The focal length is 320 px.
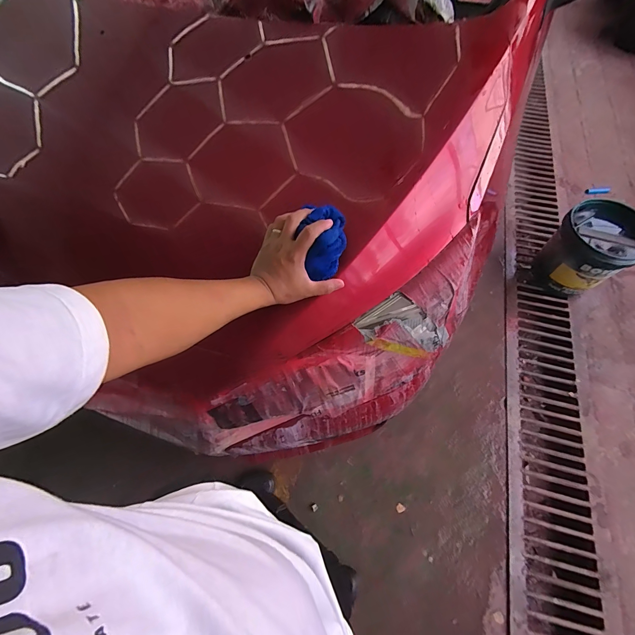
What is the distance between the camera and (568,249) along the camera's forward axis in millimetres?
1371

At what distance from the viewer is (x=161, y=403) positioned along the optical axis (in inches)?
26.34

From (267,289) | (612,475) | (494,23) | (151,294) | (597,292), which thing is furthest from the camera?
(597,292)

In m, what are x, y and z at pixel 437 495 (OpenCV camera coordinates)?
(0.429, 0.635, 1.158)

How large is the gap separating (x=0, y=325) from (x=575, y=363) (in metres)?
1.784

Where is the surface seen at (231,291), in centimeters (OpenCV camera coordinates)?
(-12.4, -3.8, 46.6)

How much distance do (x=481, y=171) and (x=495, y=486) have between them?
109.7 centimetres

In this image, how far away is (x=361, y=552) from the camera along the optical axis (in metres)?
1.077

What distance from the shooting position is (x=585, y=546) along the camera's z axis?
110.1 centimetres

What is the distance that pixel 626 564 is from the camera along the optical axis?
106.4cm

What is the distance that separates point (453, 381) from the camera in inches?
53.42

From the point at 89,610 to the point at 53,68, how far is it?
243.3cm

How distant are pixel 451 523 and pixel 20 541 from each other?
1.282 meters

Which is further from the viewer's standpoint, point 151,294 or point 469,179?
point 469,179

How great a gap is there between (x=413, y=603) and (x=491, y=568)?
0.932 ft

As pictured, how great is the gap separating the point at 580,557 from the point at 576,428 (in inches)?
17.34

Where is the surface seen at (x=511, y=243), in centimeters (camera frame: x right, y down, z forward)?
(103.5, -39.7, 173.2)

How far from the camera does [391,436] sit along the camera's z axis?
4.159ft

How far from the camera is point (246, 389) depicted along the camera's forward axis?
2.024 feet

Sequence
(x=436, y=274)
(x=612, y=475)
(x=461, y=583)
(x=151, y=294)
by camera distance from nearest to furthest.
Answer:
(x=151, y=294)
(x=436, y=274)
(x=461, y=583)
(x=612, y=475)

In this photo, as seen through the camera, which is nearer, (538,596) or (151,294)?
(151,294)

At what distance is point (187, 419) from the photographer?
0.681m
